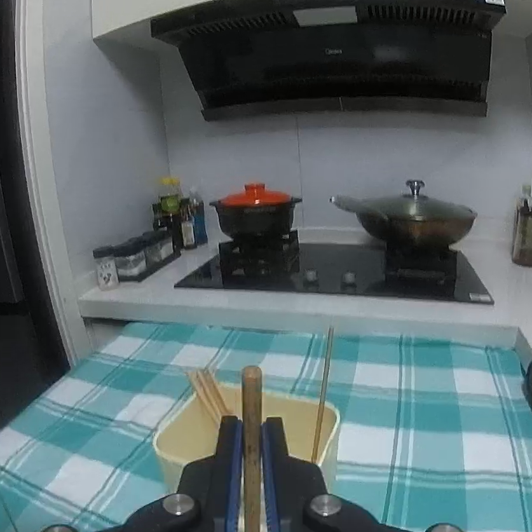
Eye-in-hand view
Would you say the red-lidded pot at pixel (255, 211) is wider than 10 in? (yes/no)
No.

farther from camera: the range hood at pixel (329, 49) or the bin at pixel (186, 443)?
The range hood.

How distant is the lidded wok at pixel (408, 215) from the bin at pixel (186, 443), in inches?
26.7 in.

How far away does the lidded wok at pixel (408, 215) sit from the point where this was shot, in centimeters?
78.6 cm.

